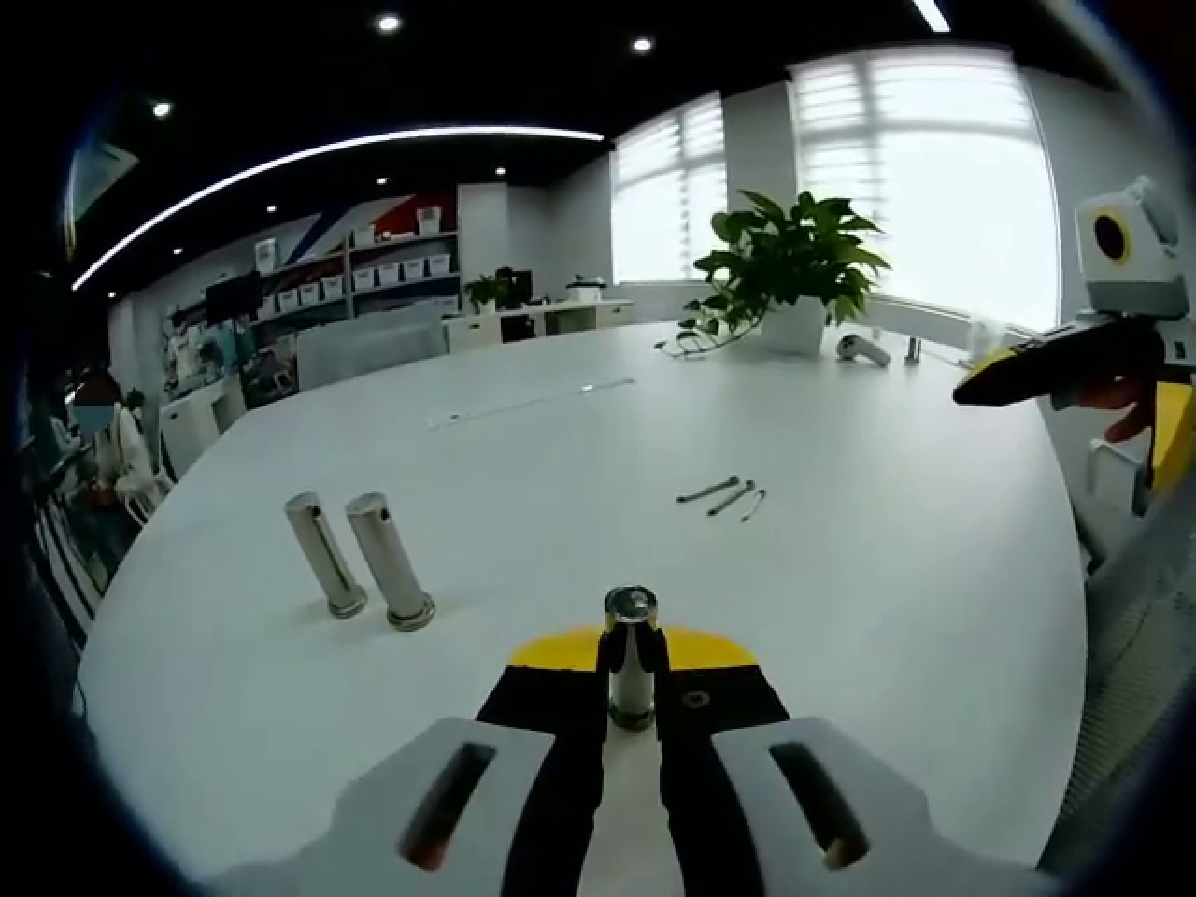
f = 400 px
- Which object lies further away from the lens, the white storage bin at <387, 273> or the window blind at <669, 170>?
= white storage bin
